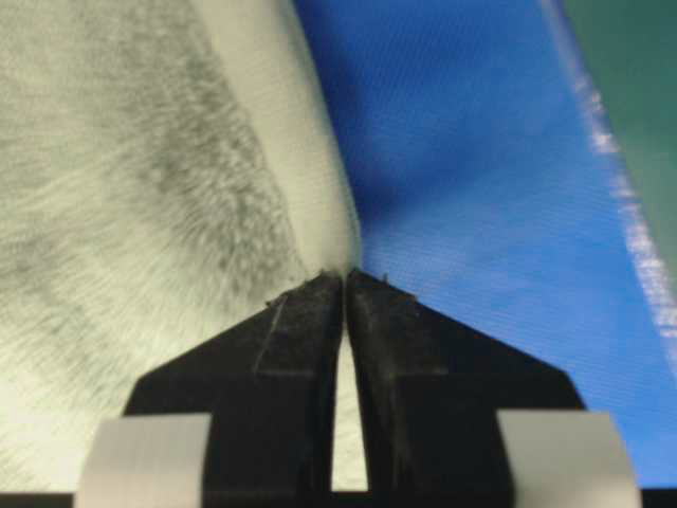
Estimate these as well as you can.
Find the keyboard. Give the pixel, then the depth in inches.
keyboard not visible

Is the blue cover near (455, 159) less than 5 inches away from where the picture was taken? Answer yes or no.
no

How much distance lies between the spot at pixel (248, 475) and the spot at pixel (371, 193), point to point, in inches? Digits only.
3.9

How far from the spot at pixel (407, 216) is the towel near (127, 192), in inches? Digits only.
2.6

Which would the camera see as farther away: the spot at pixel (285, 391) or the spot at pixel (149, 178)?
spot at pixel (149, 178)

